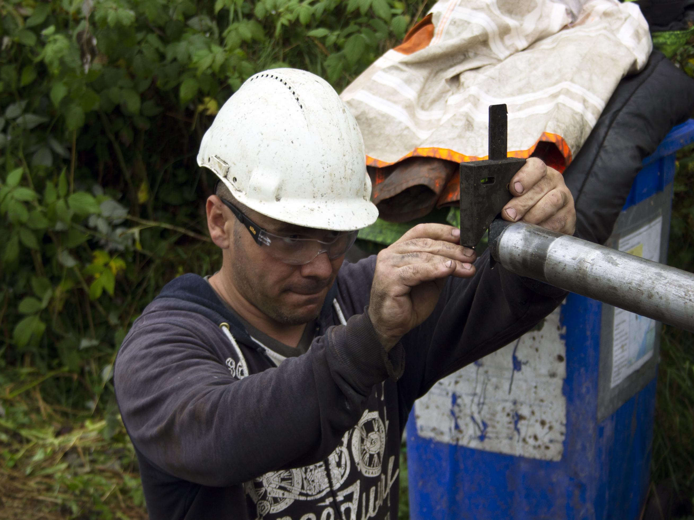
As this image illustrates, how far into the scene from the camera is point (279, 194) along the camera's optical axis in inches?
66.5

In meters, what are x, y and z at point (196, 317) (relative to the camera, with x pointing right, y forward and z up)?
(-0.34, 1.69, -0.13)

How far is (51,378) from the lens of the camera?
4.26m

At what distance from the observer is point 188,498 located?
5.22ft

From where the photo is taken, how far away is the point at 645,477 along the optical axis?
2911 mm

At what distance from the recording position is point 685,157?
335 cm

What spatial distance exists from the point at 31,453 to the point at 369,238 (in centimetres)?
245

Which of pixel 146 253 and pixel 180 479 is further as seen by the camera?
pixel 146 253

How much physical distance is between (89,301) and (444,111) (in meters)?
2.70

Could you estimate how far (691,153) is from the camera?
3.34m

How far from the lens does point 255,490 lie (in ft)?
5.38

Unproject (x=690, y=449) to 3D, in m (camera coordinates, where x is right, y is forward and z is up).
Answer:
(1.47, 3.20, -0.81)

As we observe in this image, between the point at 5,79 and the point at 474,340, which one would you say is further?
the point at 5,79

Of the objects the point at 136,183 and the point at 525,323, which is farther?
the point at 136,183

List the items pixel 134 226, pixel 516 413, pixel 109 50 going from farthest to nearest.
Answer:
1. pixel 134 226
2. pixel 109 50
3. pixel 516 413

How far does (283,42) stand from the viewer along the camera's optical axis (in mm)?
3877

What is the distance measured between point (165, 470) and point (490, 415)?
1356 mm

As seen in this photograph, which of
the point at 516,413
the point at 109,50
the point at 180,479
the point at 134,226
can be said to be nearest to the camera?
the point at 180,479

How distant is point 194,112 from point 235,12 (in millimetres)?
647

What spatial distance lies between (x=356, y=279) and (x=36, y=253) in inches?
109

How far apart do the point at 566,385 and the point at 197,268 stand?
2.46m

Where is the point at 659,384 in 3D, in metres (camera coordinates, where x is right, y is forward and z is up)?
(1.37, 3.28, -0.54)

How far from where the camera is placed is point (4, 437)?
3.89 m
